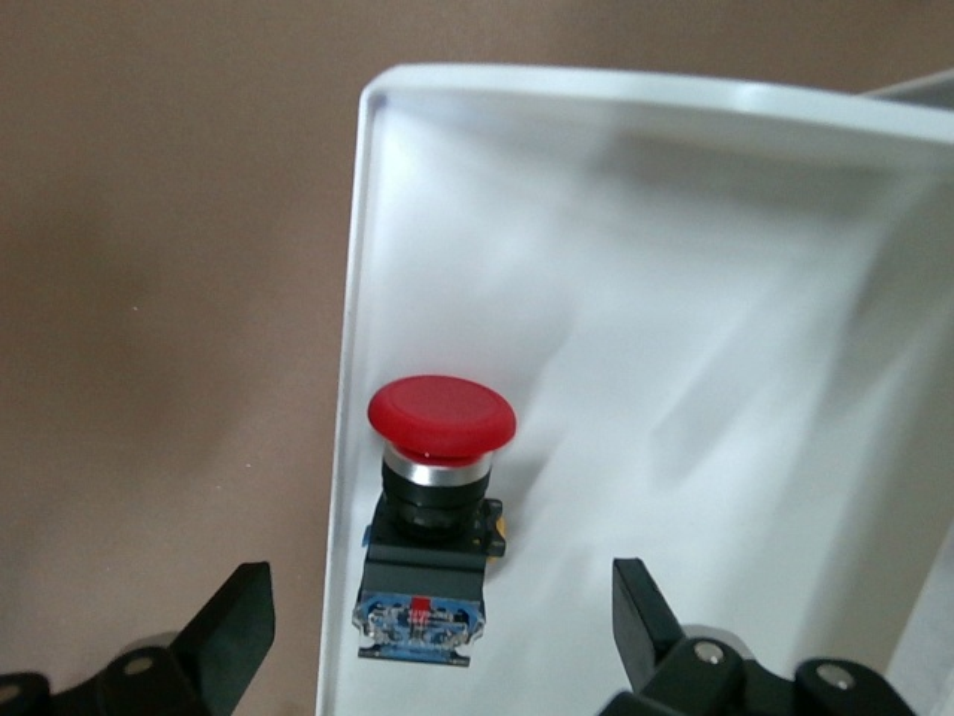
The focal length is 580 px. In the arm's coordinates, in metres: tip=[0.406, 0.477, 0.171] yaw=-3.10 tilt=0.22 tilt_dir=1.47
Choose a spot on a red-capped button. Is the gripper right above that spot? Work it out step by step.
Red-capped button: at (438, 418)
Where the gripper would land: (453, 477)
Error right in the picture ≈ -0.005 m
Error up in the picture ≈ 0.022 m
Picture right, in the arm's axes = (cos(yaw), sin(yaw)) = (cos(-3.10), sin(-3.10)) = (-0.999, -0.042)
Picture up, in the arm's axes = (-sin(yaw), cos(yaw)) = (0.042, -0.999)
Move = error right × picture right + error up × picture up = -0.005 × (-0.999, -0.042) + 0.022 × (0.042, -0.999) = (0.006, -0.022) m
New position = tip + move = (0.406, 0.477) + (0.006, -0.022) = (0.412, 0.455) m
Length of the move = √(0.006² + (-0.022)²) = 0.023 m
Lined up (within 0.02 m)? 0.023 ≥ 0.02, so no
